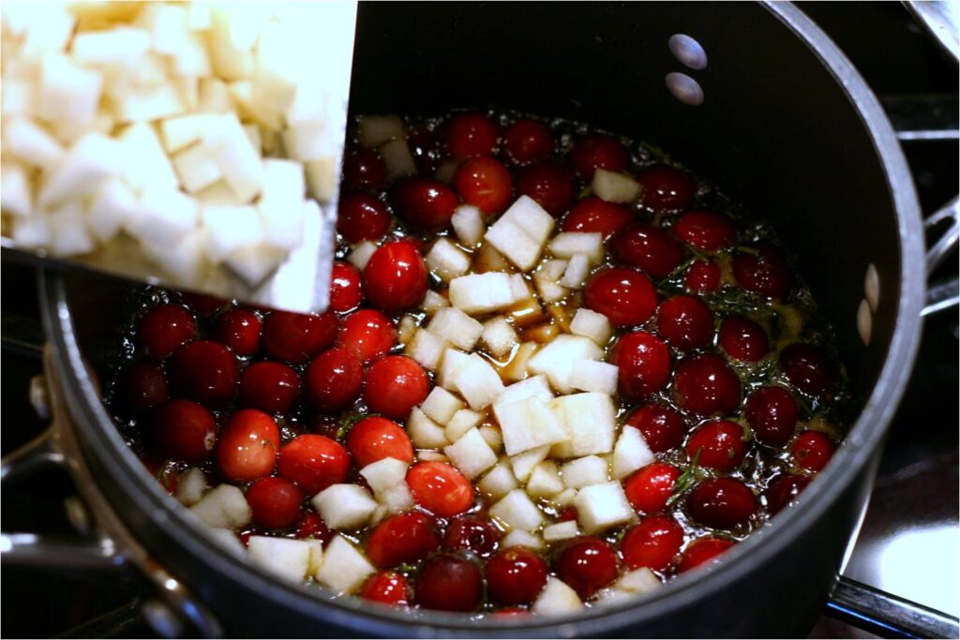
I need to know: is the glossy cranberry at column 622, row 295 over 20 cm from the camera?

Yep

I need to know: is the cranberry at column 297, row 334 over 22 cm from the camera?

Yep

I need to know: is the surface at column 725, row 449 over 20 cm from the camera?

Yep

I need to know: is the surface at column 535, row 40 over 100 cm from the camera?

Nope

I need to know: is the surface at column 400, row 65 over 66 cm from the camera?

Nope

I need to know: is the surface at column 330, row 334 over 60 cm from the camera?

Nope

